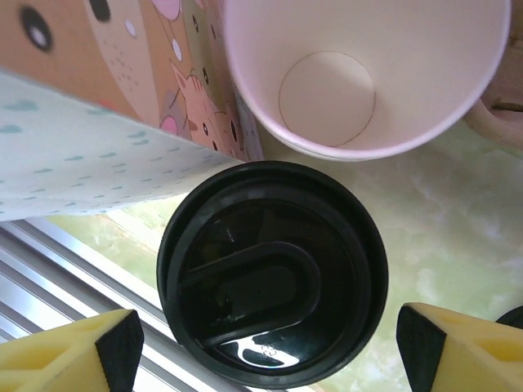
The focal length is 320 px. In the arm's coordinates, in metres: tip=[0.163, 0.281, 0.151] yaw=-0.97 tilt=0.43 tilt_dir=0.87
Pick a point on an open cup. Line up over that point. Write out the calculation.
Open cup: pixel (368, 73)
Spot straight below the gripper: (275, 303)
Error right in the picture ≈ 0.053 m
Error up in the picture ≈ 0.113 m
Picture right, in the arm's axes = (cos(yaw), sin(yaw)) = (cos(-0.97), sin(-0.97)) = (0.565, -0.825)
Picture up, in the arm's axes = (-sin(yaw), cos(yaw)) = (0.825, 0.565)
Move = error right · picture right + error up · picture up = 0.053 · (0.565, -0.825) + 0.113 · (0.825, 0.565) = (0.123, 0.020) m
New position = tip + move = (0.163, 0.281) + (0.123, 0.020) = (0.286, 0.301) m
Length of the move = √(0.123² + 0.020²) = 0.125 m
Lined up to begin with (within 0.02 m)? 0.125 ≥ 0.02, so no
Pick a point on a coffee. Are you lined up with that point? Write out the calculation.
Coffee: pixel (273, 273)
Spot straight below the gripper: (275, 303)
Error right in the picture ≈ 0.000 m
Error up in the picture ≈ 0.010 m
Picture right, in the arm's axes = (cos(yaw), sin(yaw)) = (cos(-0.97), sin(-0.97)) = (0.565, -0.825)
Picture up, in the arm's axes = (-sin(yaw), cos(yaw)) = (0.825, 0.565)
Move = error right · picture right + error up · picture up = 0.000 · (0.565, -0.825) + 0.010 · (0.825, 0.565) = (0.008, 0.006) m
New position = tip + move = (0.163, 0.281) + (0.008, 0.006) = (0.171, 0.287) m
Length of the move = √(0.008² + 0.006²) = 0.010 m
Lined up (within 0.02 m)? 0.010 < 0.02, so yes
